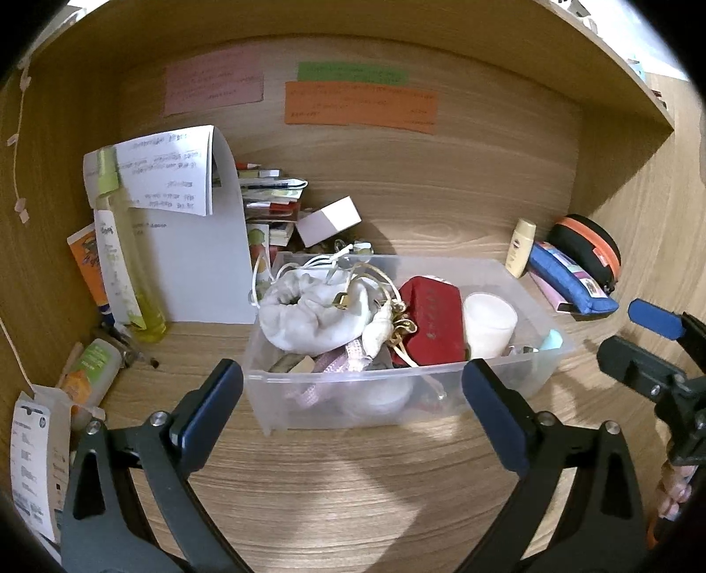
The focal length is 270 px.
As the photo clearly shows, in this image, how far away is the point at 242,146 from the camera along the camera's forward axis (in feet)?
0.995

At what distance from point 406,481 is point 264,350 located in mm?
137

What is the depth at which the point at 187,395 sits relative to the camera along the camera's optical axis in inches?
2.96

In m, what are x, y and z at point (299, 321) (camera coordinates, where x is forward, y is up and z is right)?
(0.164, -0.023, -0.033)

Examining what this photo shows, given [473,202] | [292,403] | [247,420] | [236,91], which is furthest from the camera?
[473,202]

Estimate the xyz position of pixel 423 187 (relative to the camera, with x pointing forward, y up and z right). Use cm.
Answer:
(36.6, 14.1, 10.2)

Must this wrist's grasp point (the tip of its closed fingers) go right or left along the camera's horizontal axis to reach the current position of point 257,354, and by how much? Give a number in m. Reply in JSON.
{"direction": "left", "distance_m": 0.059}

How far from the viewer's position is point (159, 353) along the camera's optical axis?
0.233 metres

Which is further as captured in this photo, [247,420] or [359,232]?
[359,232]

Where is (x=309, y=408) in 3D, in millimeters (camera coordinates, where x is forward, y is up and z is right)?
(166, -82, -29)

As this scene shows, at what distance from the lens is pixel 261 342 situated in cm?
16.9

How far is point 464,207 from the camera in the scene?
388 mm

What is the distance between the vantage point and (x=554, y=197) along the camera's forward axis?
1.266ft

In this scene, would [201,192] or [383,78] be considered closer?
[201,192]

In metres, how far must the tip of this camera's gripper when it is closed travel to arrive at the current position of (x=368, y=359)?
0.041

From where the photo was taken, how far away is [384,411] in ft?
0.589

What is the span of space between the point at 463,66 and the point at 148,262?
0.483m

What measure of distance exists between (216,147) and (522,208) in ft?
1.512

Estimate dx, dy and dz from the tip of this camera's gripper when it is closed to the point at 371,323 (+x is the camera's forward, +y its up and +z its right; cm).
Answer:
(4.2, 1.0, 1.2)

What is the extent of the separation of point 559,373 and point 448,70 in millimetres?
415

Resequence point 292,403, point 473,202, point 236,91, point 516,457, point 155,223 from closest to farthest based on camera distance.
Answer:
point 516,457
point 292,403
point 155,223
point 236,91
point 473,202

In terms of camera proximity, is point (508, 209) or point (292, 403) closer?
point (292, 403)

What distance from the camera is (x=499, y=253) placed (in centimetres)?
43.7

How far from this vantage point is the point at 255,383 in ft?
0.467

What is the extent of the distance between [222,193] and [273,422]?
0.195 m

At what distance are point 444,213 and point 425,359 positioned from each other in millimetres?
280

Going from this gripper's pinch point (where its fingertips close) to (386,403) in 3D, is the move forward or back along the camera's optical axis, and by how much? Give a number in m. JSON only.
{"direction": "forward", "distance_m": 0.042}
